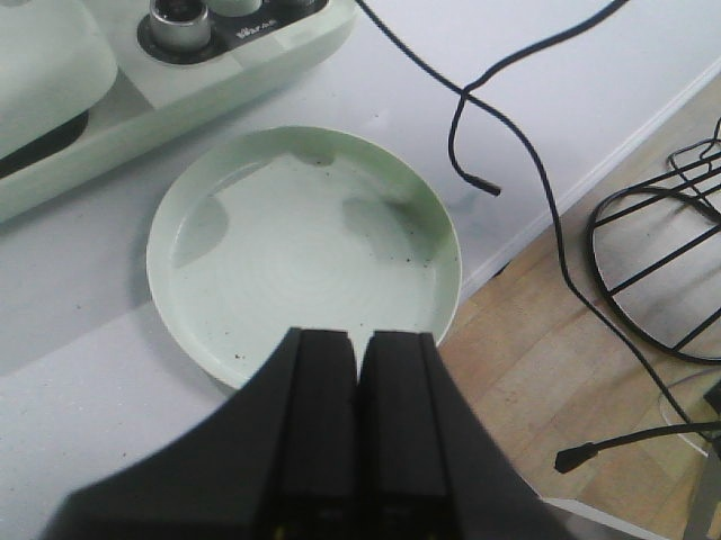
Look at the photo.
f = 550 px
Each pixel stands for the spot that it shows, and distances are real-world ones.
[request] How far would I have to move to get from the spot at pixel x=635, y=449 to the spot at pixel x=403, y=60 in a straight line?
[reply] 104.6 centimeters
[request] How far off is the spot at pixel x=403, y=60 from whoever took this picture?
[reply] 45.2 centimeters
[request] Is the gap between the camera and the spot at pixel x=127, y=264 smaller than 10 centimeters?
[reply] No
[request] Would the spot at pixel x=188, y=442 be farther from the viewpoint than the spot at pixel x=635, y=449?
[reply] No
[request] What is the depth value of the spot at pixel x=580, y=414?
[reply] 115.8 centimeters
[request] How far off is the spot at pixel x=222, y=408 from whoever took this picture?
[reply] 8.4 centimeters
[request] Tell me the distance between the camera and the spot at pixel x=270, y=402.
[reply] 8.5 centimeters
